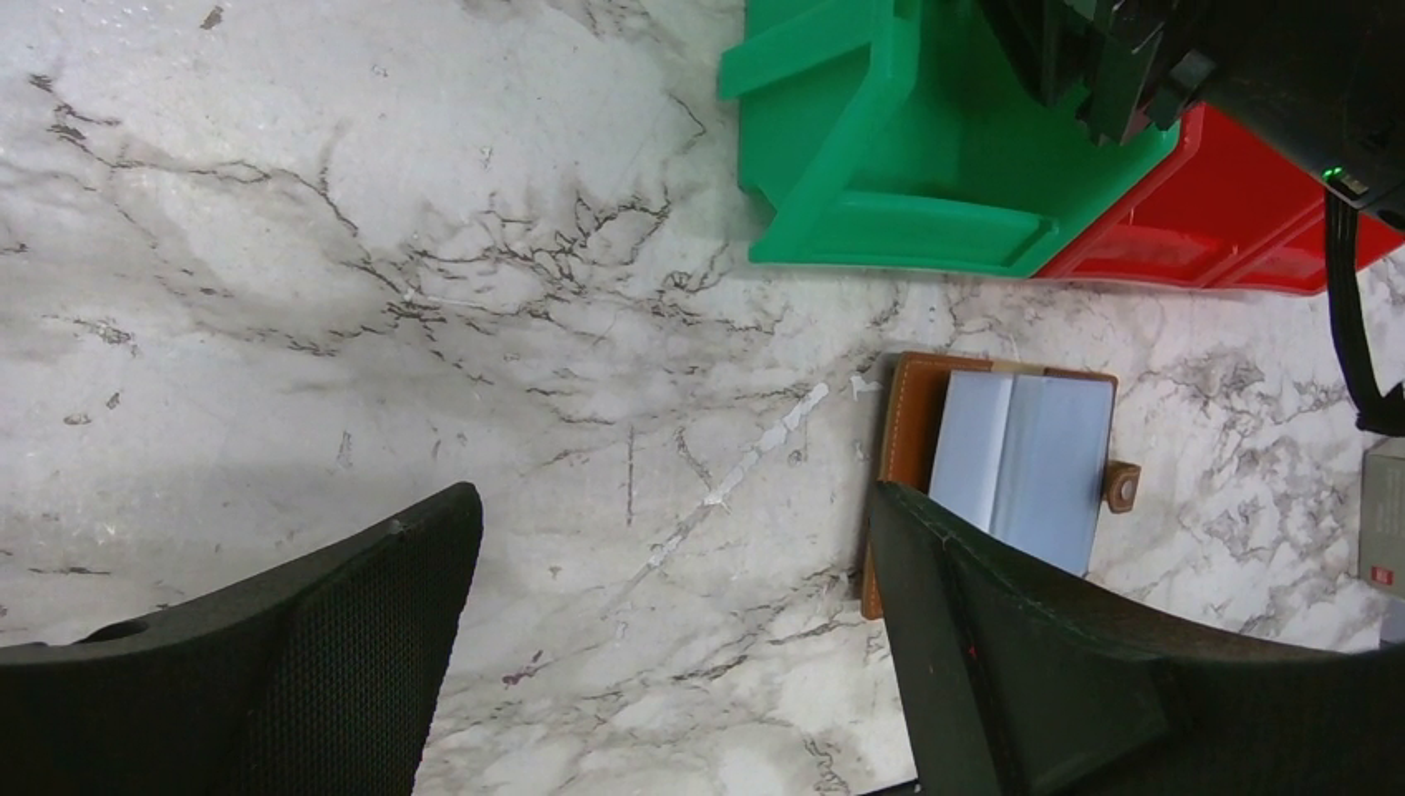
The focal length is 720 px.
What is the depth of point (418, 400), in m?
0.20
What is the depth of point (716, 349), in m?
0.24
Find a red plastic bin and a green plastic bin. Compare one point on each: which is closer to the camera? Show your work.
Red plastic bin: at (1211, 228), depth ≈ 30.0 cm
Green plastic bin: at (915, 169), depth ≈ 26.4 cm
Depths: 26.4 < 30.0
Closer to the camera: green plastic bin
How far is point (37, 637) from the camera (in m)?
0.16
